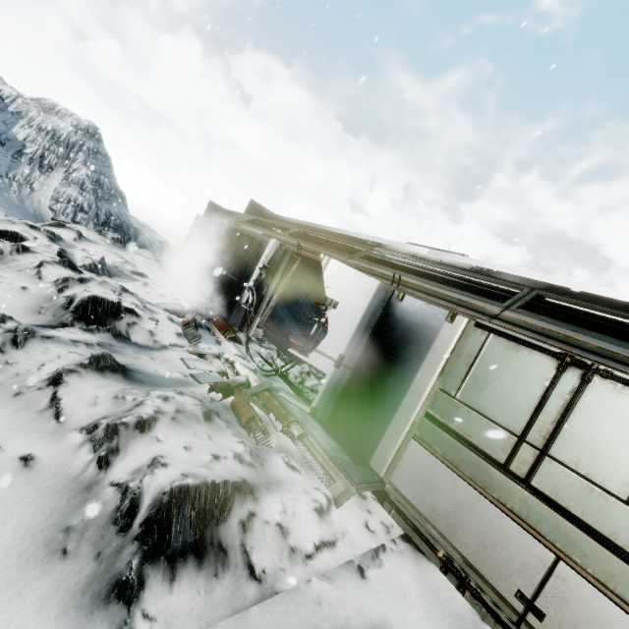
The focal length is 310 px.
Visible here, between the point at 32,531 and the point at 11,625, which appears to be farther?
the point at 32,531

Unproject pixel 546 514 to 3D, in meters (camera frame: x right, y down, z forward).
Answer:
(2.35, 2.02, 3.18)

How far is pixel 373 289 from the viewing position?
218 inches

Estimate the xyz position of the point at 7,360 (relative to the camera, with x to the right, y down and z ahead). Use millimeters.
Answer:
(-3862, 575, 3955)

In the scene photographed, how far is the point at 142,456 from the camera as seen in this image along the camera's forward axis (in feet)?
10.0

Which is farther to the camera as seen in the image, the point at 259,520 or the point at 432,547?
the point at 432,547

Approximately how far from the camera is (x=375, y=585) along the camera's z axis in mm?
3230

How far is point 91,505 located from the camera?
2.69 meters

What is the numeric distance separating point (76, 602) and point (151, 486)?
80 cm

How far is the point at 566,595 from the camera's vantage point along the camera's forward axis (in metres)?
2.92

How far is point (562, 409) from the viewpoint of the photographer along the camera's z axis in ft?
11.0

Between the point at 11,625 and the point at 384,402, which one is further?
the point at 384,402

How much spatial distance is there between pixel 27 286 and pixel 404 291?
7351mm

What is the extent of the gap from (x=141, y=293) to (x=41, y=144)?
38.0ft

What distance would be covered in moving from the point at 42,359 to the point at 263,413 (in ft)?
10.6

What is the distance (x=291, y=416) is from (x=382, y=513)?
1.89 metres

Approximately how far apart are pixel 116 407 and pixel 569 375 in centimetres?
500

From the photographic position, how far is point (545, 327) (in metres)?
4.13

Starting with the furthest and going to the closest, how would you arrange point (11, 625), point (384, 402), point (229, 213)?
point (229, 213), point (384, 402), point (11, 625)

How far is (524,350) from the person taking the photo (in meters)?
3.75

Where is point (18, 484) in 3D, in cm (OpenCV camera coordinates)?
(-257, 147, 273)

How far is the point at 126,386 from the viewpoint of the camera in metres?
4.24

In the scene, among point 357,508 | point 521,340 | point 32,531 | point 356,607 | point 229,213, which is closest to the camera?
point 32,531
